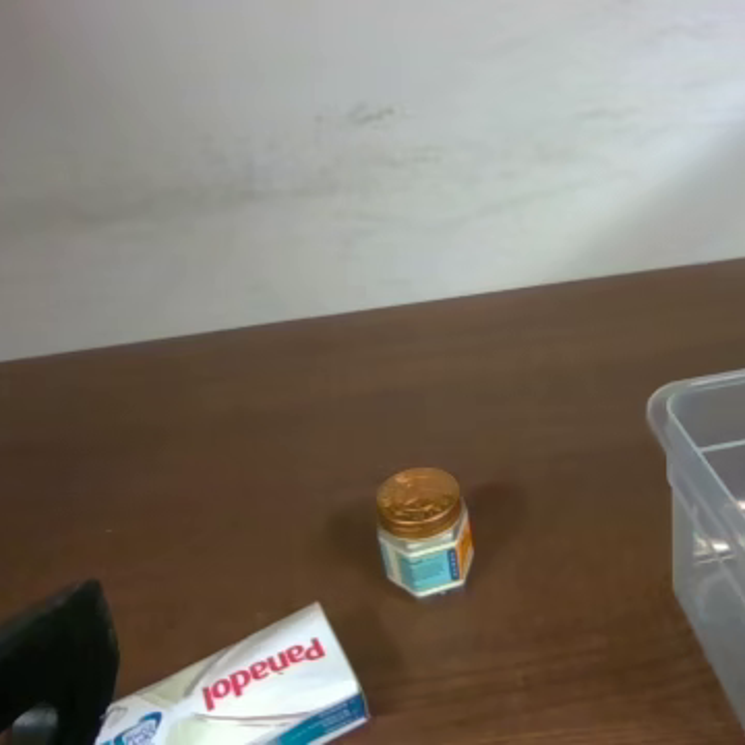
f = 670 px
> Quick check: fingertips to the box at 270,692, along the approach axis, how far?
10.8 centimetres
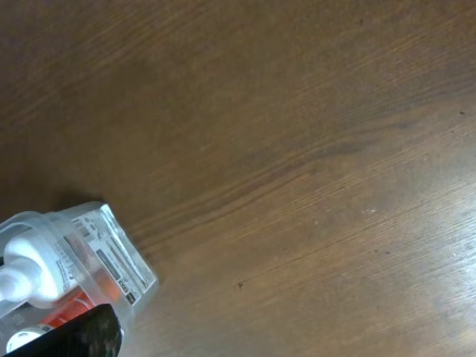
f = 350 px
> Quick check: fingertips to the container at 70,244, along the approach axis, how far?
16.2 centimetres
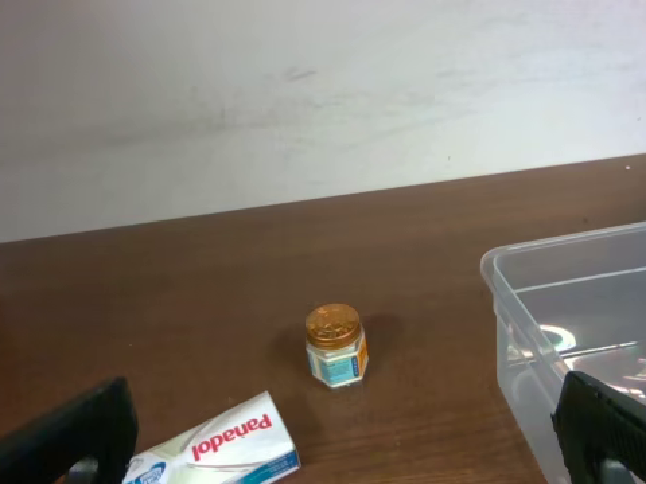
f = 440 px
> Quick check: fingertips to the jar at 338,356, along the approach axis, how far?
17.0 centimetres
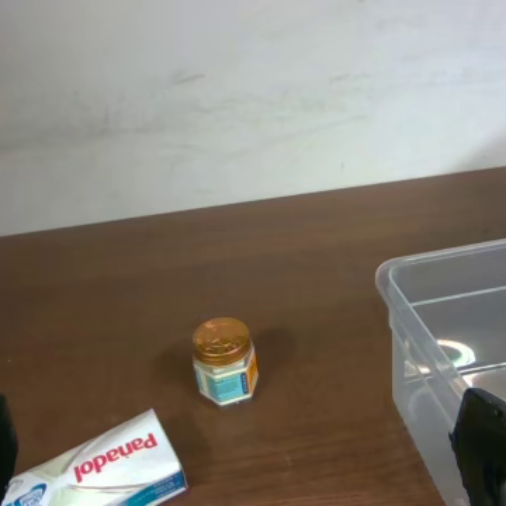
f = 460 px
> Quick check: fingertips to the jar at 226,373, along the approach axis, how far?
17.0 centimetres
